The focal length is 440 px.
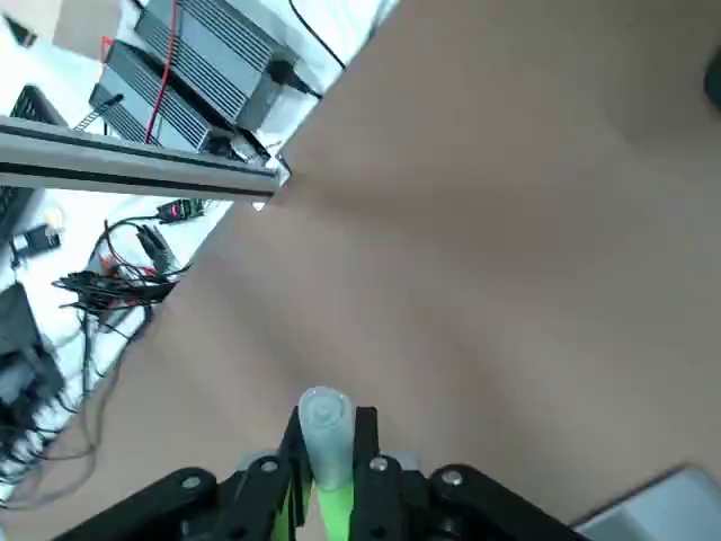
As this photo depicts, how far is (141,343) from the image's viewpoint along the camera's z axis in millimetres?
789

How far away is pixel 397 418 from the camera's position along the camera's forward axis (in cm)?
59.1

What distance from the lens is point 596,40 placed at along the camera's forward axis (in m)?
0.45

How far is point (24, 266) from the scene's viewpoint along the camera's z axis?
921 mm

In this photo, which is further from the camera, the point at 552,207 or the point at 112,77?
the point at 112,77

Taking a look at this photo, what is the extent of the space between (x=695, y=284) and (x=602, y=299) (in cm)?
8.5

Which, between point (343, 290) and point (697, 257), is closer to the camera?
point (697, 257)

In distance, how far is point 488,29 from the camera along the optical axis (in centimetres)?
49.4

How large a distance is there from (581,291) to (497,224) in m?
0.12

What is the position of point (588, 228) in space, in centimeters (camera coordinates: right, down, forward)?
(24.6, -4.8, 47.2)

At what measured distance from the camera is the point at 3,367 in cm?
94.1

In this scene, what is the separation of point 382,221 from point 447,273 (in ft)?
0.36

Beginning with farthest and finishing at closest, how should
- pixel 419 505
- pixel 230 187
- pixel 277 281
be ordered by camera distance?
pixel 277 281 > pixel 230 187 > pixel 419 505

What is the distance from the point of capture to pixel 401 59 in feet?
1.77

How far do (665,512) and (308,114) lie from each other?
0.64 meters

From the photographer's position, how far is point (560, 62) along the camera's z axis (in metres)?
0.47

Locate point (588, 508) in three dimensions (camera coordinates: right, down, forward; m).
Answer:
(0.262, 0.274, 0.500)
